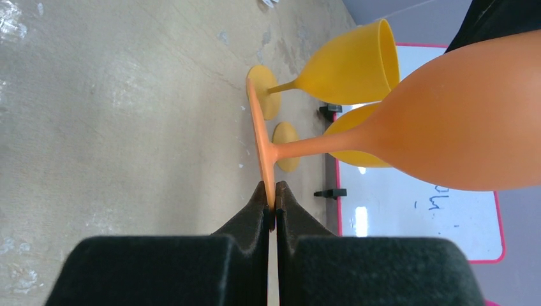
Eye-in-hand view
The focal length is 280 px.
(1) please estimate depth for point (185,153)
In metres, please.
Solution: Roughly 0.267 m.
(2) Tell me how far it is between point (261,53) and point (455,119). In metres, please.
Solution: Roughly 0.309 m in a straight line.
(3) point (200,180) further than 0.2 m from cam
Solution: Yes
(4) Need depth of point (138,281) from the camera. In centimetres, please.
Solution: Around 3.1 cm.
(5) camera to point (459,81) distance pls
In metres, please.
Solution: The camera is 0.120 m from point (459,81).
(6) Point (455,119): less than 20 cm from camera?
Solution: Yes
